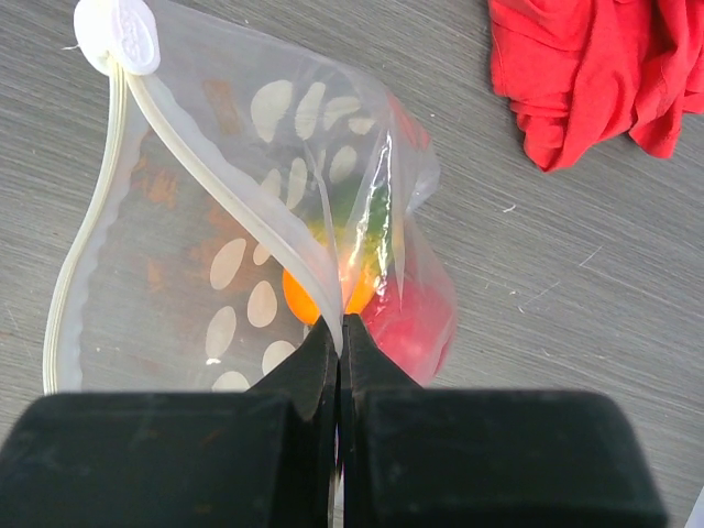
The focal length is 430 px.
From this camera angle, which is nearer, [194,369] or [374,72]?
[374,72]

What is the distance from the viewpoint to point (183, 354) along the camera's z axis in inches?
13.91

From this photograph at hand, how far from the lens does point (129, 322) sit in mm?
342

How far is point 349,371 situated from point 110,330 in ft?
1.020

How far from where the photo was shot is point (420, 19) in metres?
0.331

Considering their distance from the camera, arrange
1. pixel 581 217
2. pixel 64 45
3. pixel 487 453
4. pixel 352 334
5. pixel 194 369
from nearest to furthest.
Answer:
pixel 487 453 → pixel 352 334 → pixel 64 45 → pixel 194 369 → pixel 581 217

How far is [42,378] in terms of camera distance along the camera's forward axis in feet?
1.031

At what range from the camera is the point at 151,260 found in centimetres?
33.7

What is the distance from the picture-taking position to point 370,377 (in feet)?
0.289

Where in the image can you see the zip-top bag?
(248, 286)

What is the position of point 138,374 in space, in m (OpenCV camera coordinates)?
(-0.168, 0.085, 0.347)

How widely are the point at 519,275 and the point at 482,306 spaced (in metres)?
0.043

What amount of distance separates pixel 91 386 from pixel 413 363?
0.258m

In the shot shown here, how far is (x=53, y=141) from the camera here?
0.968 feet

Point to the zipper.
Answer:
(210, 179)

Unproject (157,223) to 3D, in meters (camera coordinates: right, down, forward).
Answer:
(-0.145, -0.035, 0.331)

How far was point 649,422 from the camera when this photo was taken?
0.424m

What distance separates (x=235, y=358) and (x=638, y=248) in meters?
0.375

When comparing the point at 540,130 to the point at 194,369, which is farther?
the point at 194,369
